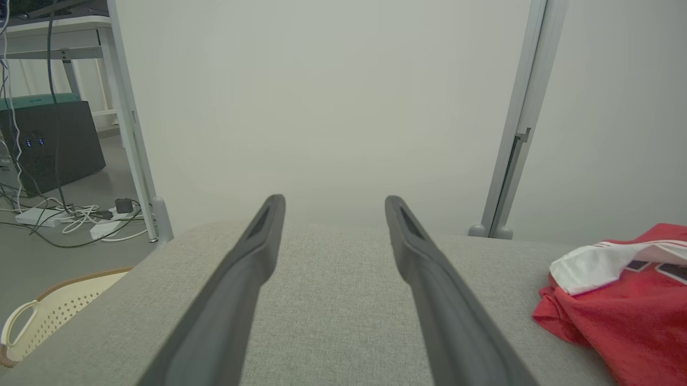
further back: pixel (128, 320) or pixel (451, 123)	pixel (451, 123)
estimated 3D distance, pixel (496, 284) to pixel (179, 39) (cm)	81.4
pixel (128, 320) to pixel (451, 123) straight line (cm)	65.6
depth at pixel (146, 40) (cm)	63.1
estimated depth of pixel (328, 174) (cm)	69.9
